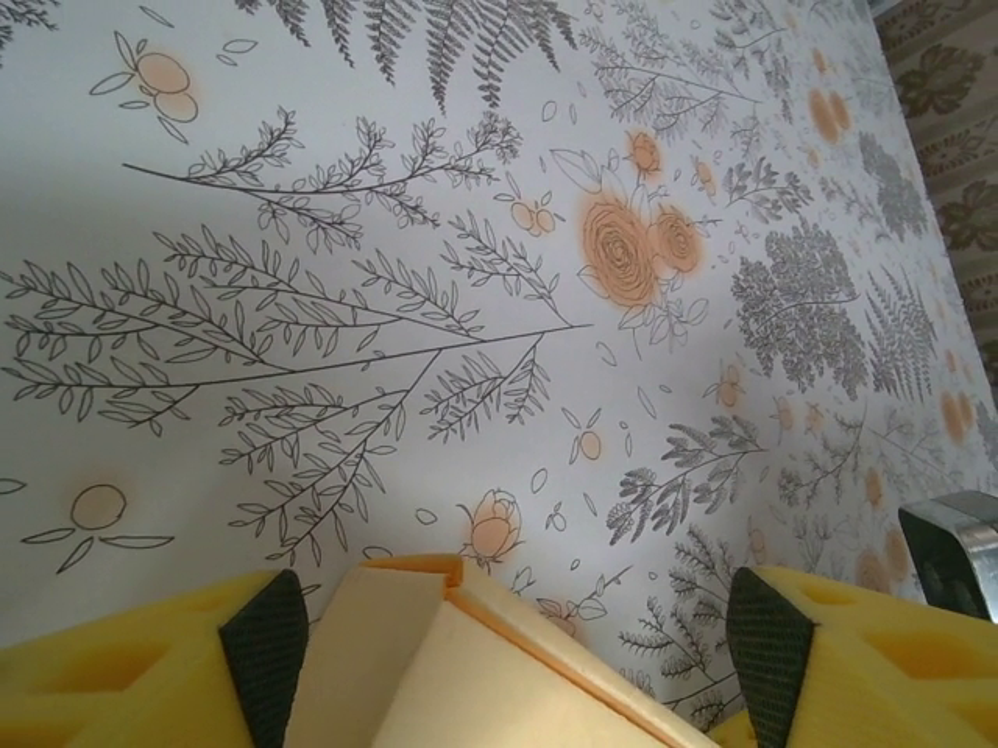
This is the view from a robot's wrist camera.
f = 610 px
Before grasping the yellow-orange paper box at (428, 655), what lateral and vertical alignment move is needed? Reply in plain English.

1.4 cm to the left and 1.4 cm down, then it's aligned.

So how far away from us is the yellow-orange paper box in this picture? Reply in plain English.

I'd say 10.0 cm.

